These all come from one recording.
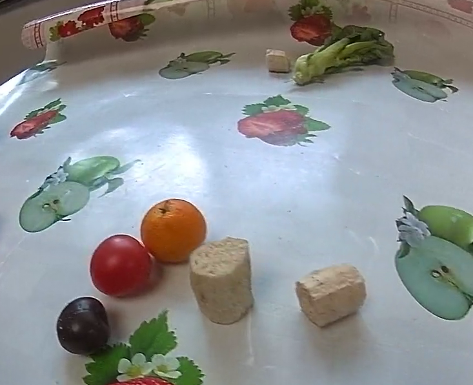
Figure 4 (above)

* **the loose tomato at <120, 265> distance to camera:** 7.4 inches
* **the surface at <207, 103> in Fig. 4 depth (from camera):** 14.8 inches
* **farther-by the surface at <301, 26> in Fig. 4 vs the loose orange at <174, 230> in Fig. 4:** 12.1 inches
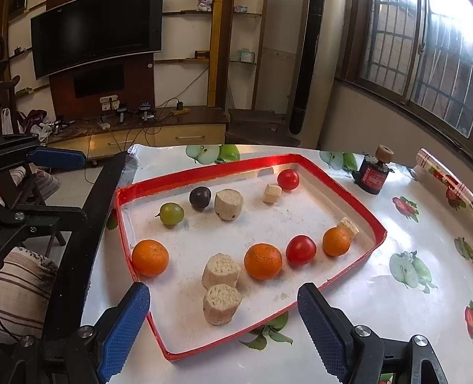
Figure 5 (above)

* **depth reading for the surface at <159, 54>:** 65.4 inches
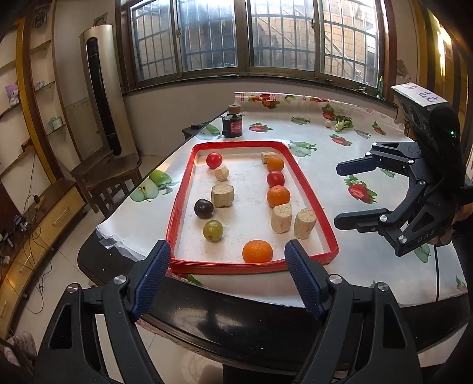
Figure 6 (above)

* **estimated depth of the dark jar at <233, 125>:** 18.9 inches
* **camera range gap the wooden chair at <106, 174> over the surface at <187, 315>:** 32.2 inches
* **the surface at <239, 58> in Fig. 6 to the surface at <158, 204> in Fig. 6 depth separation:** 38.3 inches
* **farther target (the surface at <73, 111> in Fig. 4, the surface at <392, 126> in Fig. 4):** The surface at <73, 111> in Fig. 4
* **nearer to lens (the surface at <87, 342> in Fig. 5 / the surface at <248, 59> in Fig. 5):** The surface at <87, 342> in Fig. 5
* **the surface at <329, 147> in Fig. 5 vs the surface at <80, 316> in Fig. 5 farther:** The surface at <329, 147> in Fig. 5
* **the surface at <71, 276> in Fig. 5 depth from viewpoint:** 7.0 inches
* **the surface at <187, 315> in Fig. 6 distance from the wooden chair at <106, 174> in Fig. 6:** 44.1 inches
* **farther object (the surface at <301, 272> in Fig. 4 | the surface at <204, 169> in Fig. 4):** The surface at <204, 169> in Fig. 4
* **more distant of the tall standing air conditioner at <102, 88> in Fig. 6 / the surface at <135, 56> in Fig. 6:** The surface at <135, 56> in Fig. 6
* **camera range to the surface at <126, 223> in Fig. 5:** 9.5 inches
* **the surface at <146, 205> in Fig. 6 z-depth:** 11.5 inches
